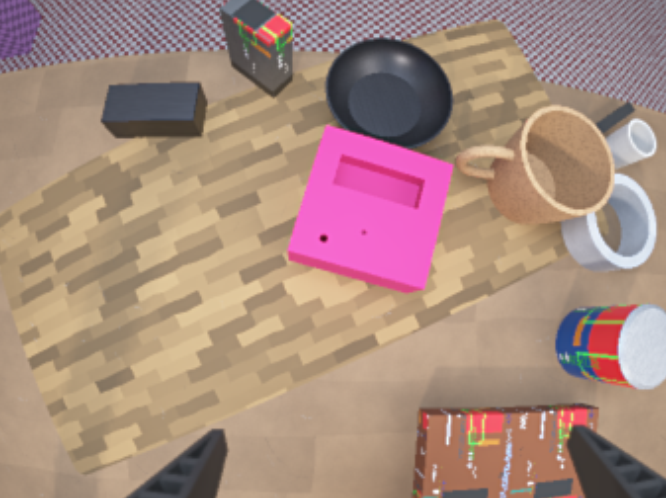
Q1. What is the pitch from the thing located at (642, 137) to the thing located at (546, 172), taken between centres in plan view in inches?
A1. Roughly 5.6 inches.

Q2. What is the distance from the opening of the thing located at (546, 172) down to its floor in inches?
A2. Roughly 3.4 inches.

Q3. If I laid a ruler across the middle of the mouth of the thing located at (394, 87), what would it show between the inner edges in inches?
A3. Roughly 4.6 inches.

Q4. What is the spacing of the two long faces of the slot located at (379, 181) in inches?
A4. Roughly 1.0 inches.

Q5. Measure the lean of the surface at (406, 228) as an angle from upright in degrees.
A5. Roughly 90°.

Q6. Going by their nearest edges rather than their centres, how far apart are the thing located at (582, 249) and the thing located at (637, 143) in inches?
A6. Roughly 1.2 inches.

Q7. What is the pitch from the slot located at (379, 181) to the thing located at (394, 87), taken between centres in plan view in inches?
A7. Roughly 3.9 inches.

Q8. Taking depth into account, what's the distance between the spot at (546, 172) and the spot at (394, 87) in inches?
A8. Roughly 7.0 inches.

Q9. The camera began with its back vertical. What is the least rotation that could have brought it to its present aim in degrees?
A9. Roughly 80°.

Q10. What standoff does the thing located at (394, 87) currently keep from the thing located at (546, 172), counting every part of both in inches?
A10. Roughly 1.1 inches.

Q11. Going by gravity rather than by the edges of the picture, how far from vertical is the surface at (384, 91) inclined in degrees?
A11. Roughly 90°.

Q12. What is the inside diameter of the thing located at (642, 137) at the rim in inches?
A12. Roughly 1.5 inches.

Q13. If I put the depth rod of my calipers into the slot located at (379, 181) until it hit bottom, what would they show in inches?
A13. Roughly 0.7 inches.

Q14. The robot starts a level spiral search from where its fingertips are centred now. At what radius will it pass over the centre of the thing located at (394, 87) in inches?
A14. Roughly 9.6 inches.

